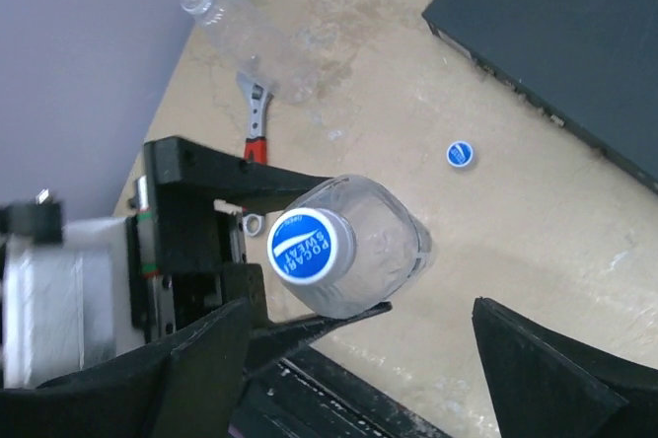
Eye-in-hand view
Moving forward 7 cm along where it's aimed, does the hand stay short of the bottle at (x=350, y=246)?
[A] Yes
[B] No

B

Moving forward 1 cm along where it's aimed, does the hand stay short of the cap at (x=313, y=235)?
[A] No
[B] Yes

B

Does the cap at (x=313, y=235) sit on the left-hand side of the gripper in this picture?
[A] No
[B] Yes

B

